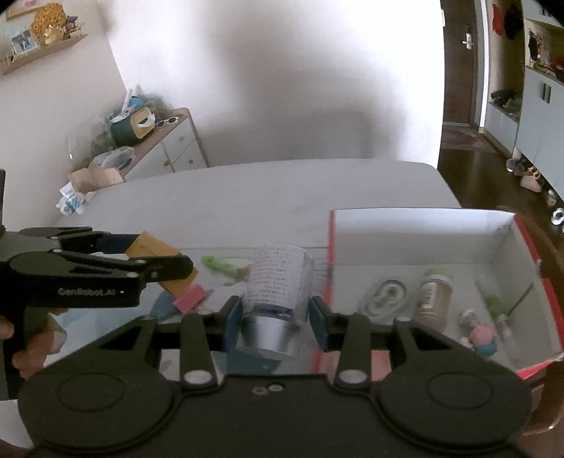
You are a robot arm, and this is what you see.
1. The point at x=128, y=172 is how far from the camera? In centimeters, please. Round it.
71 centimeters.
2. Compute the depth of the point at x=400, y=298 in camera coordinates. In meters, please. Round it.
0.28 meters.
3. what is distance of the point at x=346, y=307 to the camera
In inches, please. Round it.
12 inches.
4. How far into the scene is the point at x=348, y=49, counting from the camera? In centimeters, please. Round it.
78 centimeters.
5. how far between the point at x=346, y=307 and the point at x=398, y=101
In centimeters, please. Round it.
100 centimeters.
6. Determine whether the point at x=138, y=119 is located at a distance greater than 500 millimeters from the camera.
Yep.
